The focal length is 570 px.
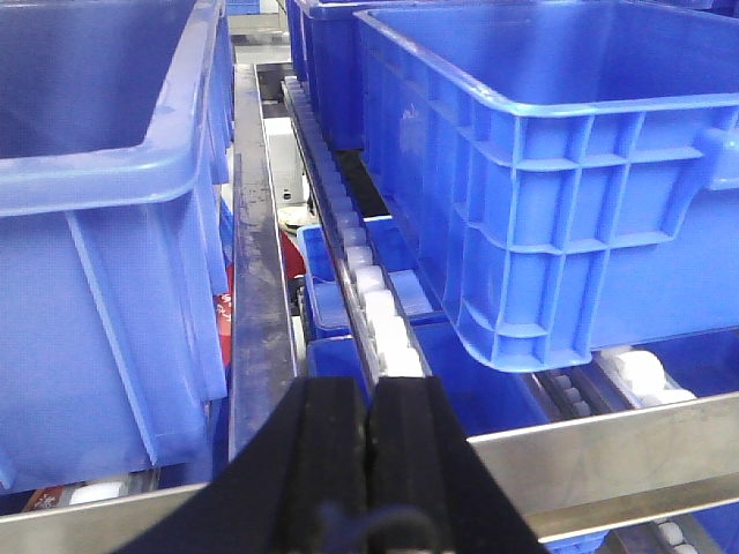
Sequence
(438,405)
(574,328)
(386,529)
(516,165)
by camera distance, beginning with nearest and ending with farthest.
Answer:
(386,529)
(438,405)
(516,165)
(574,328)

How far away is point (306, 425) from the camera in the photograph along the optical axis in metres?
0.095

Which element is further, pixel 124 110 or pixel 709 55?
pixel 124 110

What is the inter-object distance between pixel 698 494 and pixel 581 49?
505mm

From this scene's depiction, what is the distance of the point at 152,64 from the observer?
0.597 metres

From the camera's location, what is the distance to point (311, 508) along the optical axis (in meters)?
0.077

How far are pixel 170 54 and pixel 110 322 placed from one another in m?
0.440

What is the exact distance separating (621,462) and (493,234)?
13.6 cm

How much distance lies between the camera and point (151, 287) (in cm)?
23.1

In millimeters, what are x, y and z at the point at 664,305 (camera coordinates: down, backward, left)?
(33, -352, -189)

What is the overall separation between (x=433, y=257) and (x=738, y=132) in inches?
8.10

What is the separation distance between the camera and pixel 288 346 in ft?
1.118

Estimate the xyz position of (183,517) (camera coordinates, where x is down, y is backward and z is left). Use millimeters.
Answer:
(32, -70, 21)

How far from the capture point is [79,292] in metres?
0.225

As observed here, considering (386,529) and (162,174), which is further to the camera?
(162,174)

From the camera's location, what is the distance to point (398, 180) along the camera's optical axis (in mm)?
531

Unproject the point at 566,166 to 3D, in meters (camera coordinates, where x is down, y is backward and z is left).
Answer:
(-0.042, -0.284, -0.104)

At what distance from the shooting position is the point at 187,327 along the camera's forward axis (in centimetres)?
25.4

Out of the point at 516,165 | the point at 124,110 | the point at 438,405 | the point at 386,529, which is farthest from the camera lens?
the point at 124,110

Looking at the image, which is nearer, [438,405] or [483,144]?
[438,405]

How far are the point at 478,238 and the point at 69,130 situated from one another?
47.8cm

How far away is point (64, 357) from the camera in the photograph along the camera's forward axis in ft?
0.791

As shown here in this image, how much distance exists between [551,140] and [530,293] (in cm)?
9.2
